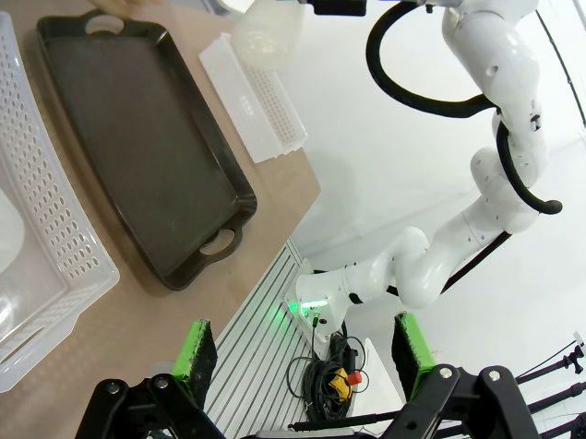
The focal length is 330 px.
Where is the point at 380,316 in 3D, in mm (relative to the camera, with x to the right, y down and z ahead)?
(496, 548, 1791)

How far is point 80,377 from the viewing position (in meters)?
0.241

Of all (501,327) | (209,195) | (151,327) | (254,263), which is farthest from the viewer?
(501,327)

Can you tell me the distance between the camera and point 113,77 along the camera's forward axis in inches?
15.63

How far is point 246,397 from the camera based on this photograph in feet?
2.046

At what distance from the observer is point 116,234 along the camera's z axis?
0.342m

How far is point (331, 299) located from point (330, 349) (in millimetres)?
230

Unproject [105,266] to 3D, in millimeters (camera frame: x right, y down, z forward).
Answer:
(-153, 38, 242)

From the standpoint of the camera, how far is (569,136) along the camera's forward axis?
123.3 centimetres

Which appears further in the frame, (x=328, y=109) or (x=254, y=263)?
(x=328, y=109)

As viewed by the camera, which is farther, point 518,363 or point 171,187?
point 518,363

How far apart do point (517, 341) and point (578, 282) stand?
0.553m

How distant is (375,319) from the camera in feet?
5.917

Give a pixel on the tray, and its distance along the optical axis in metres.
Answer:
(136,137), 0.409 metres

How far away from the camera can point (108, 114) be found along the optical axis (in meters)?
0.373

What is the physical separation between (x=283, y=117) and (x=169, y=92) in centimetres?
37.7

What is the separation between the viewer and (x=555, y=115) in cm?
122.5

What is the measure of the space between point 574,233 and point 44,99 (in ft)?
7.103
